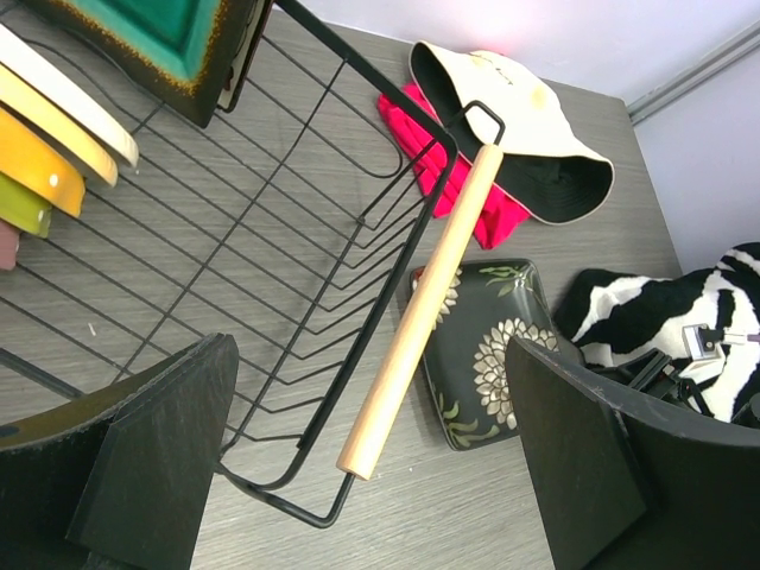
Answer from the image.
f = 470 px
[request] L/R offset to the green-centred square plate at <185, 50> from the tips? Round it.
[reply] left: 16 cm
[request] After going 70 cm forward, am I still short of the green-centred square plate at <185, 50>? Yes or no?
[reply] no
